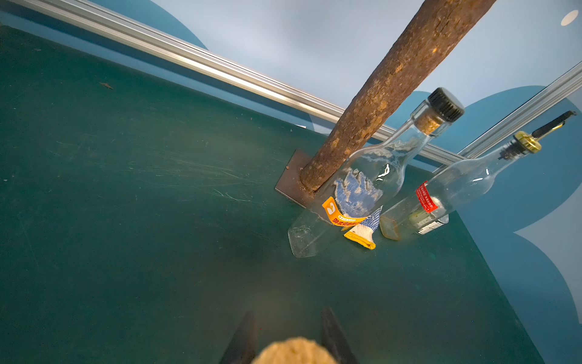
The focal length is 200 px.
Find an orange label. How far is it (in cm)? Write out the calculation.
Pixel: (340, 220)
Edges: (322, 204), (357, 224)
Apparent span = √((357 − 322)² + (224 − 204)²) = 40 px
Actual span ≈ 4.9 cm
Distance from the camera = focal length × actual span / apparent span = 200 × 4.9 / 40 = 24.5 cm
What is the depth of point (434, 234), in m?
0.535
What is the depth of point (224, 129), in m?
0.417
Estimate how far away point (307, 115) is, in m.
0.513
